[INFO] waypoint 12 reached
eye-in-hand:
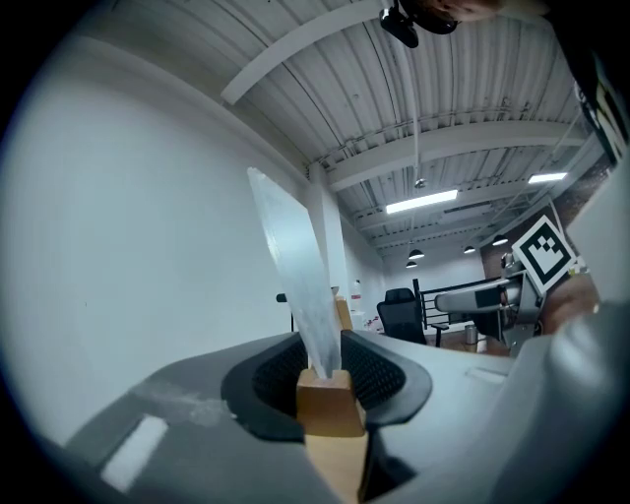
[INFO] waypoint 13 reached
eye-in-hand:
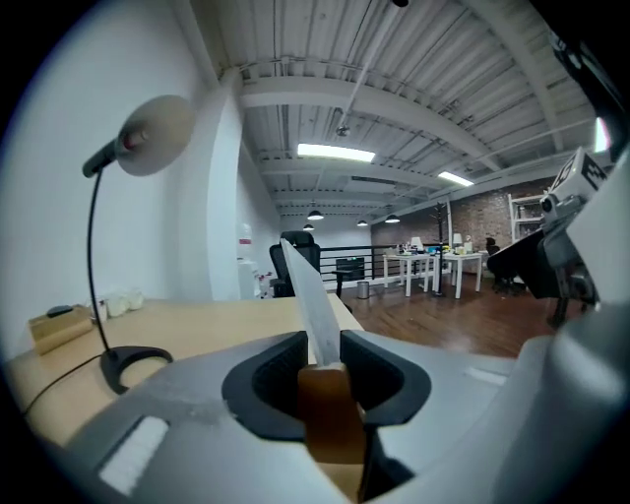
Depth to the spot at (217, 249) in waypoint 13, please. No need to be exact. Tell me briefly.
Estimated at 3 ft.

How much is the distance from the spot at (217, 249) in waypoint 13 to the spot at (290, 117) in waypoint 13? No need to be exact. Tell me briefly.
Best guess: 7 ft.

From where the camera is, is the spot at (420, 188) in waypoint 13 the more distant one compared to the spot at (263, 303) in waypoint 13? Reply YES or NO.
YES

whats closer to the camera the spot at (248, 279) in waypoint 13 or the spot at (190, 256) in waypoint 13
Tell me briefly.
The spot at (190, 256) in waypoint 13 sits closer.

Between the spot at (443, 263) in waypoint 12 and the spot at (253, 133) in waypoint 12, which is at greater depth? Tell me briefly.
The spot at (443, 263) in waypoint 12, by depth.

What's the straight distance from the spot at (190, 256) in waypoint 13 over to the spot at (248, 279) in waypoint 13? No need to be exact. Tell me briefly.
Close to 3 ft.

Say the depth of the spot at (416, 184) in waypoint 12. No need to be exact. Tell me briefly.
I'd estimate 5 ft.

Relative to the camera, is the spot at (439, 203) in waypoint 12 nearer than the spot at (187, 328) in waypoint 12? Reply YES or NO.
NO

